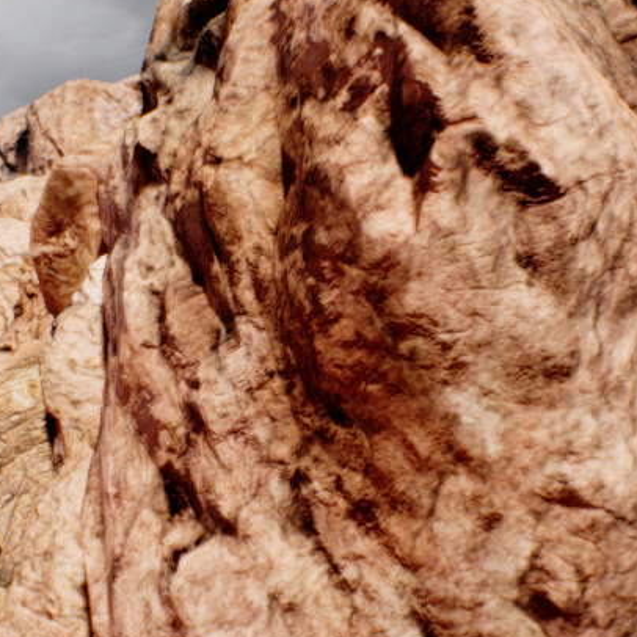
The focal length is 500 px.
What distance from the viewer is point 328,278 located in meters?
2.99

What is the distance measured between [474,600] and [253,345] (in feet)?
6.92

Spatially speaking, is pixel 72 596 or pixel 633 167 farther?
pixel 72 596

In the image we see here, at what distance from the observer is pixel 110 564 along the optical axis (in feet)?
14.1

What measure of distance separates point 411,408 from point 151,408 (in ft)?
8.28

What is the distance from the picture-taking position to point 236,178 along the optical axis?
3.86 m

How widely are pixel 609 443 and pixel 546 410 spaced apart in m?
0.35

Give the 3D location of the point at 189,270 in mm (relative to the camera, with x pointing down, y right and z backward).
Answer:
(-443, -1197, -4625)

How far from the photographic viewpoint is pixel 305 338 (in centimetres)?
315

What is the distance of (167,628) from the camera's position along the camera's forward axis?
371cm

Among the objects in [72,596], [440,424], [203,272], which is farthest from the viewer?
[72,596]

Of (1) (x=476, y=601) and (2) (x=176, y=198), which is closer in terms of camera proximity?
(1) (x=476, y=601)

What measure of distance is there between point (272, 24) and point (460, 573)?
4.73 m

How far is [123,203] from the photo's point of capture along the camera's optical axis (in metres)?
6.65

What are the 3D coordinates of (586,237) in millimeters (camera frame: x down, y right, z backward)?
(-396, 1307, -2464)

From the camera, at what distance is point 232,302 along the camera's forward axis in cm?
381

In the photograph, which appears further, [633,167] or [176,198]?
[176,198]

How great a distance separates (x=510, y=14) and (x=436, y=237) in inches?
47.5

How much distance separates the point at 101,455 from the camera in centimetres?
502

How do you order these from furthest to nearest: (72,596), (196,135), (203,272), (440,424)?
(72,596) → (196,135) → (203,272) → (440,424)

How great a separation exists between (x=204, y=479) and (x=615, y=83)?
13.7ft

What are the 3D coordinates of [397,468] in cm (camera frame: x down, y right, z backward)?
(90, 48, -303)

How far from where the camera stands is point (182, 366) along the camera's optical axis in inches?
162
